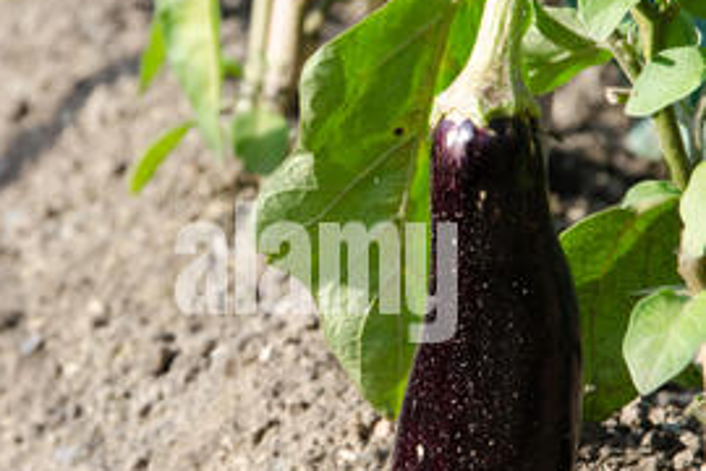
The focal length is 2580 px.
Q: Looking at this photo, what's the depth of the eggplant at (495, 341) (inches)?
A: 37.4
